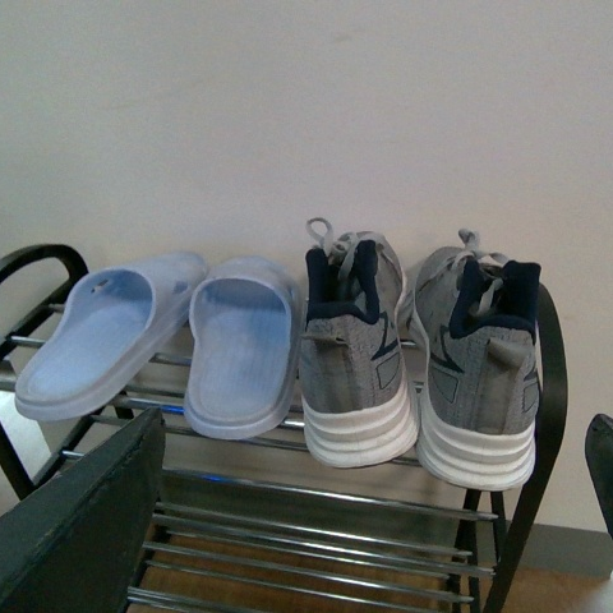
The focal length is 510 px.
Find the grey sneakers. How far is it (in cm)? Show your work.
Pixel: (354, 345)
Edges: (300, 346), (398, 337)
Apparent span = √((398 − 300)² + (346 − 337)²) = 98 px
Actual span ≈ 6.3 cm
Depth = focal length × actual span ÷ apparent span = 510 × 6.3 ÷ 98 = 32.8 cm
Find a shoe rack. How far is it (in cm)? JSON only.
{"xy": [3, 275], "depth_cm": 44.0}
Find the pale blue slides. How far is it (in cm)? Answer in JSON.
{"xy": [239, 339], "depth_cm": 44.7}
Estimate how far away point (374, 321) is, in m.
0.313
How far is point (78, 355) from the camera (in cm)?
40.4
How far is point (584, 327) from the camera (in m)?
0.513
